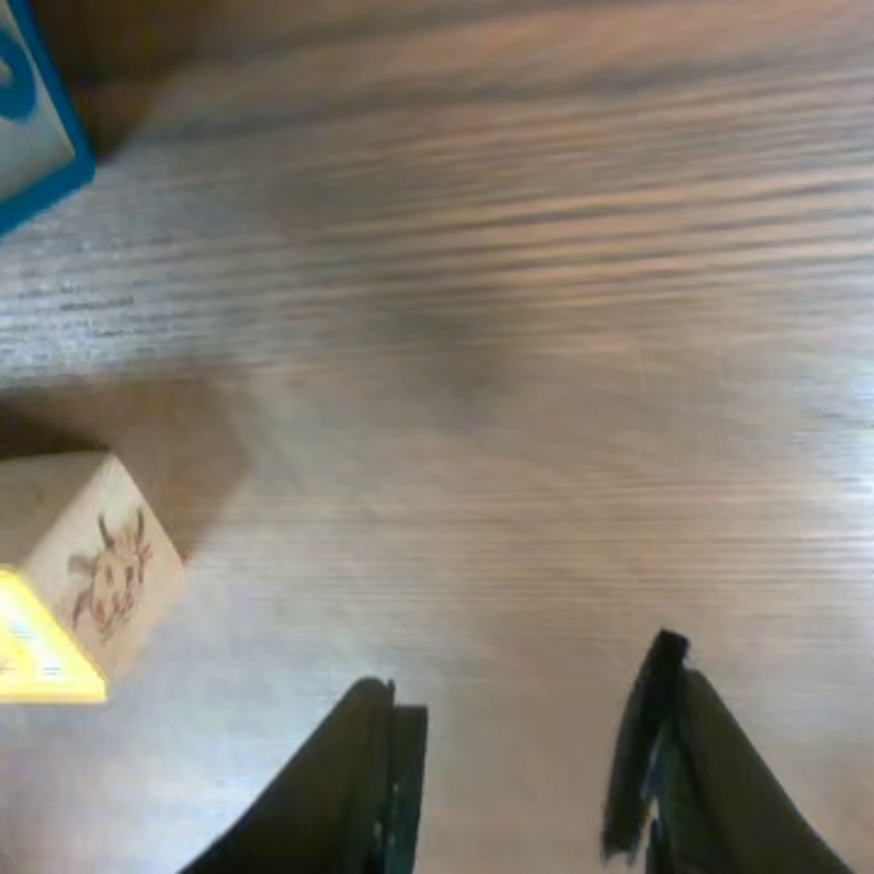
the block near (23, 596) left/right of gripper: left
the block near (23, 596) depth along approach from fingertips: 28 millimetres
